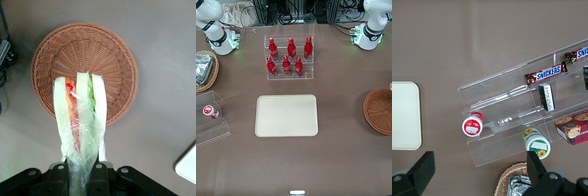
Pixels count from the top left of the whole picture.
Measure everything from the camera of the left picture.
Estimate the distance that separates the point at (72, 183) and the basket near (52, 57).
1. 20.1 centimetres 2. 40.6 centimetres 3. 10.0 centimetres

2.

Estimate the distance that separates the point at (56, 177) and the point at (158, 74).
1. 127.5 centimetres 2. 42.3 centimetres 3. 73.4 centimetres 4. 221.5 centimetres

2.

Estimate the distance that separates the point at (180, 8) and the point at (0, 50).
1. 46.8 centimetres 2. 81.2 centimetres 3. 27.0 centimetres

1.

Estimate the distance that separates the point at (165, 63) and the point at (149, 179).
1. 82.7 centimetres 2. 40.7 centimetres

2.

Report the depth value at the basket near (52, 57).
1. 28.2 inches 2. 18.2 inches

2.

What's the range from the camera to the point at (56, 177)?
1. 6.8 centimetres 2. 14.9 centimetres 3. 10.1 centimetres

3.

